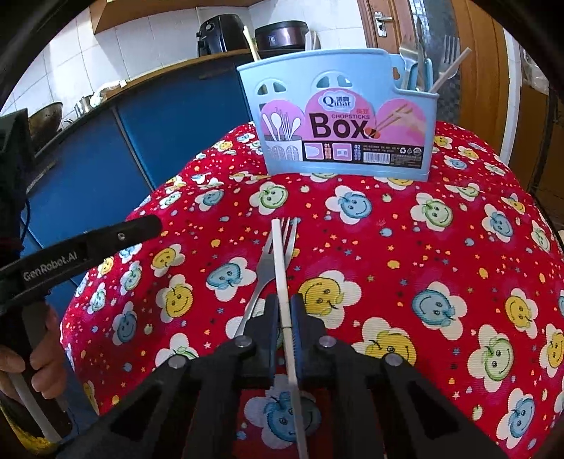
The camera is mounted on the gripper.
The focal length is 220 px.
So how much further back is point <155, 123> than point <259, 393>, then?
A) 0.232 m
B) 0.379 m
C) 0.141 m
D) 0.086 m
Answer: B)
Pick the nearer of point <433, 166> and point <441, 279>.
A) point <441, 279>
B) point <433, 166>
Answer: A)
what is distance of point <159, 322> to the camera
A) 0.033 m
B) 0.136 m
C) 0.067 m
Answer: B)
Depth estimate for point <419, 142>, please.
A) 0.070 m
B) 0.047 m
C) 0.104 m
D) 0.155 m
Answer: D)
